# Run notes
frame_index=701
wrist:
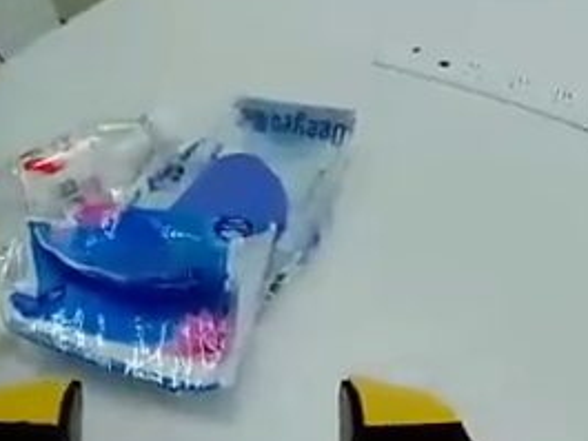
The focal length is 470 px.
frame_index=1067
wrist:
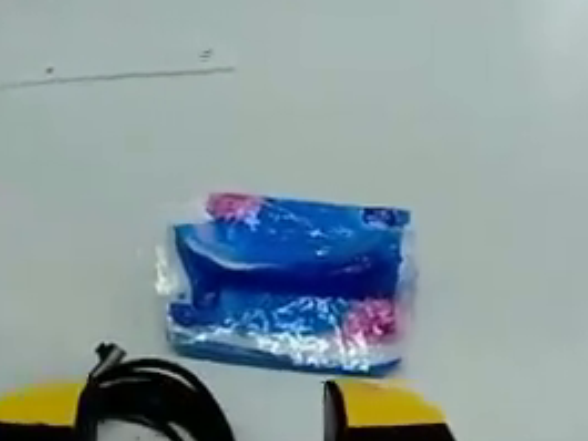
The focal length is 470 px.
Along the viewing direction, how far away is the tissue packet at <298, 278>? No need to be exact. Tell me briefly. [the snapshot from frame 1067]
25 cm, roughly.
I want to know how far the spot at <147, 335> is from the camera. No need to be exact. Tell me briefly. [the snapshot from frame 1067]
25 cm or so.
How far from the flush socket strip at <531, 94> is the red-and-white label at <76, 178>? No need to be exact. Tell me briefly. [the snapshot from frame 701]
Just about 37 cm.
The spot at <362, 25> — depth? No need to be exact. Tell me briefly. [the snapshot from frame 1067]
Maybe 50 cm.
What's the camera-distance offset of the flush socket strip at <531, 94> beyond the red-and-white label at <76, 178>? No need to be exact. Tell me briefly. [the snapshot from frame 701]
Around 8 cm deeper.
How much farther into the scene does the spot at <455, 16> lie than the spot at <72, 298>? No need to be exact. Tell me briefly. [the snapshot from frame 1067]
by 24 cm
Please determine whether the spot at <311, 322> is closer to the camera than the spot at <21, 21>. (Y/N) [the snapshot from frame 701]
Y
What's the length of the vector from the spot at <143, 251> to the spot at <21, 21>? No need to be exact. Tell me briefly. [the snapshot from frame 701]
About 203 cm.
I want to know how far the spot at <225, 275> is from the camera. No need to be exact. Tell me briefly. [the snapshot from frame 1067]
25 cm or so.
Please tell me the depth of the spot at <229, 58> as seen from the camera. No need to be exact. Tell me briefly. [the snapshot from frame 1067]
About 46 cm from the camera.
